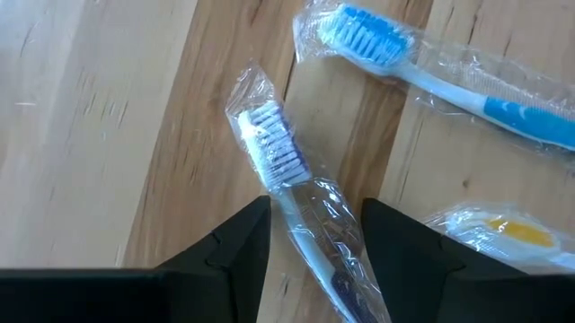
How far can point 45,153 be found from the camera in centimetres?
11.2

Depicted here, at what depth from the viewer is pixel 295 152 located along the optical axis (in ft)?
0.347

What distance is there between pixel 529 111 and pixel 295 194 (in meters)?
0.090

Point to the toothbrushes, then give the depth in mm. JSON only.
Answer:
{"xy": [294, 207], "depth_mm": 109}

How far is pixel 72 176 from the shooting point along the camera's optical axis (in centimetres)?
11.2

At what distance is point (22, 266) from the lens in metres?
0.111

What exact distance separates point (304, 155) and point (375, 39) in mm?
46

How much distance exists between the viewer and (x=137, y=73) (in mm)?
113

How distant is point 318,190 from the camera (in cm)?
10.9

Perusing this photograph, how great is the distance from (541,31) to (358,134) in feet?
0.261

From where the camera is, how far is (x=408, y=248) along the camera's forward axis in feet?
0.232

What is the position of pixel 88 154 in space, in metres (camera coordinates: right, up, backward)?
(-0.078, 0.004, -0.112)

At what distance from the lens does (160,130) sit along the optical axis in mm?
112

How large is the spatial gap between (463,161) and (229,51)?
0.323 ft

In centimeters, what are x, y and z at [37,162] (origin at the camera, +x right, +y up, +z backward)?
(-9.8, 0.0, -11.2)
